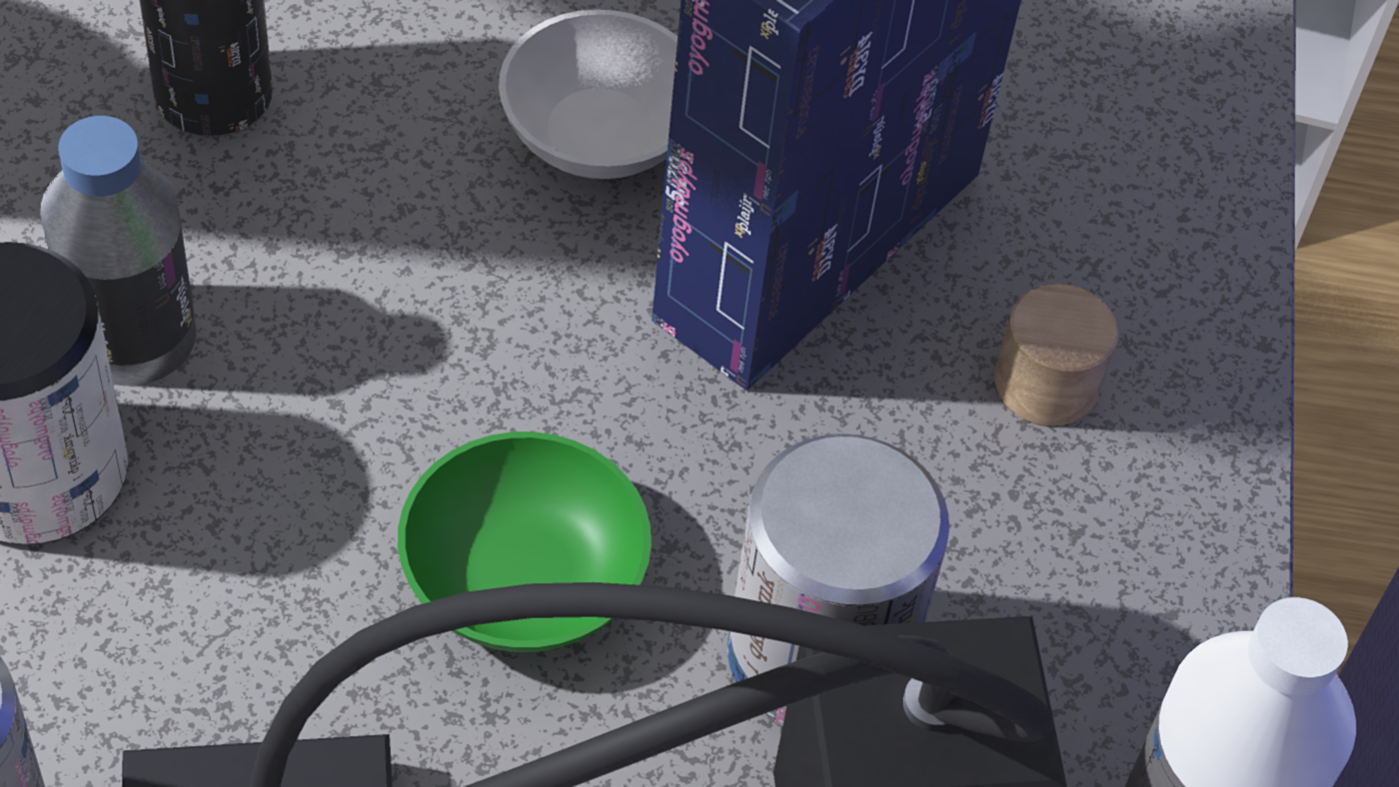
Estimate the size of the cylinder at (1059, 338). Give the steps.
Physical size ≈ 6.0 cm
Edges: (1032, 421), (1077, 287)
Size in pixels = √((1077 − 1032)² + (421 − 287)²) = 141 px
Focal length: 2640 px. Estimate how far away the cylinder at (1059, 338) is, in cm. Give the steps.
Distance = focal length × physical size / size in pixels = 2640 × 6.0 / 141 = 112.3 cm
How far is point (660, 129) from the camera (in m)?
1.20
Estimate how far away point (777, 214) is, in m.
1.03
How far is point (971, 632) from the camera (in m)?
0.93
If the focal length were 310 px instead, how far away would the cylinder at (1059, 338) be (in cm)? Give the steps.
Distance = focal length × physical size / size in pixels = 310 × 6.0 / 141 = 13.2 cm
